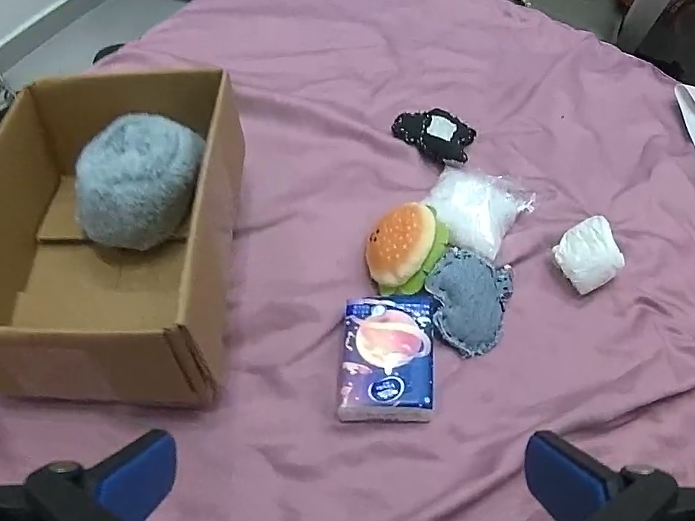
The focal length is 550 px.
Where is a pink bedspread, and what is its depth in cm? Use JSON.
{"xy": [327, 45], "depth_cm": 50.3}
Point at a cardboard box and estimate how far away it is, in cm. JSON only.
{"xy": [28, 307], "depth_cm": 32.9}
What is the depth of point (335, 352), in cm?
33.3
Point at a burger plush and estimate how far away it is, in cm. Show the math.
Pixel: (408, 241)
Opposite edges: (379, 289), (428, 207)
Apparent size = √((428 − 379)² + (289 − 207)²) = 96 px
True size ≈ 6.2 cm
Depth = focal length × true size ÷ apparent size = 550 × 6.2 ÷ 96 = 35.5 cm
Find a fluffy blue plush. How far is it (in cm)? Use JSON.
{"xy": [138, 168], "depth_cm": 30.9}
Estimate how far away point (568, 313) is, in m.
0.352
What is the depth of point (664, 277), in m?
0.372
